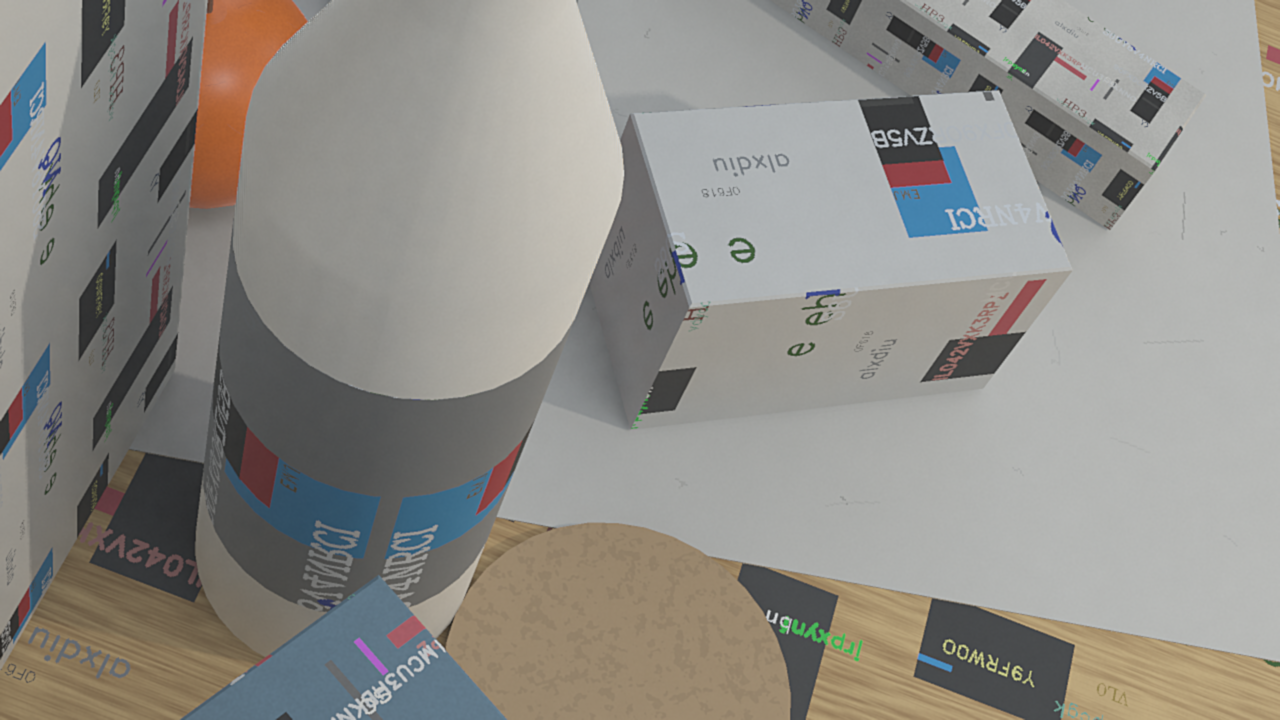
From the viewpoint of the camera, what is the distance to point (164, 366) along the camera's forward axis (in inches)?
21.97

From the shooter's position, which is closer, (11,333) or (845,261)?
(11,333)

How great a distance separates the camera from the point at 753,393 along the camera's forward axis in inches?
23.57

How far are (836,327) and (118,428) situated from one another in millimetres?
199

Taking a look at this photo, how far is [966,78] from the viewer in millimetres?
675

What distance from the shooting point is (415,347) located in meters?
0.397

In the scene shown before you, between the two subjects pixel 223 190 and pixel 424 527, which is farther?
pixel 223 190

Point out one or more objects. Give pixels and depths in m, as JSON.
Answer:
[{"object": "box", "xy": [820, 255], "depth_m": 0.561}]

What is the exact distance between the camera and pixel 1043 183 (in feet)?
2.254

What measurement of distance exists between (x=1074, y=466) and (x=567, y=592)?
173mm

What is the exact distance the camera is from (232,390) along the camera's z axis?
452 mm

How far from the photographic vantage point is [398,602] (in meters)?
0.367

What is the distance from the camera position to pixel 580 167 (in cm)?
38.5

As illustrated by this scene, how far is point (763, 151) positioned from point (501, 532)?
13.1 centimetres

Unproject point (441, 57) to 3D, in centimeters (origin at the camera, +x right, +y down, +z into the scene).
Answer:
(-3.5, -5.3, 35.5)

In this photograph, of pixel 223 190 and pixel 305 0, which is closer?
pixel 223 190

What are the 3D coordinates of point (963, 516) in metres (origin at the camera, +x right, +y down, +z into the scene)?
(0.098, 0.047, 0.612)

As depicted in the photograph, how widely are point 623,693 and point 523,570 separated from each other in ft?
0.145
